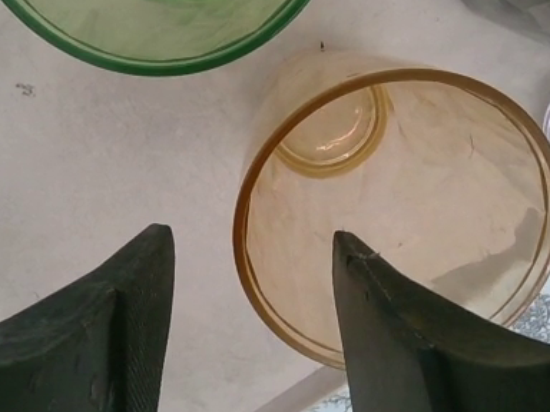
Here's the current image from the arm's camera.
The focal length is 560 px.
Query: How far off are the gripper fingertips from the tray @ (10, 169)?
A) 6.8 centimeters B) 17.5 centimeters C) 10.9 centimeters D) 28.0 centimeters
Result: B
